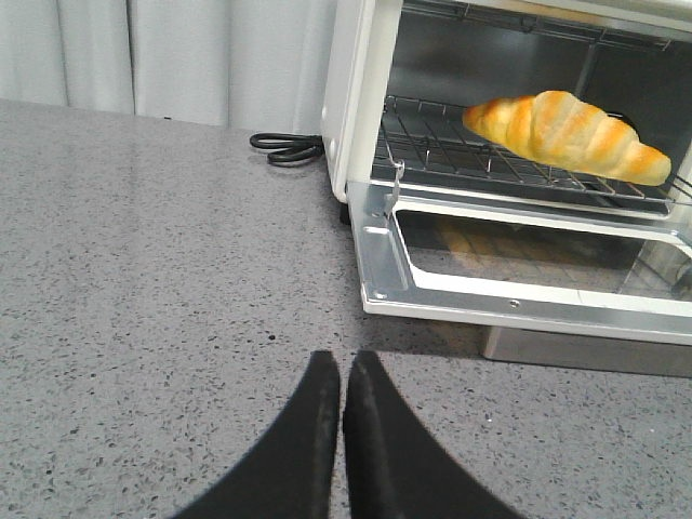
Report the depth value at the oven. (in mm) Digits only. 432
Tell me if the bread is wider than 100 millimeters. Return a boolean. False
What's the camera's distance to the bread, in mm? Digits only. 389
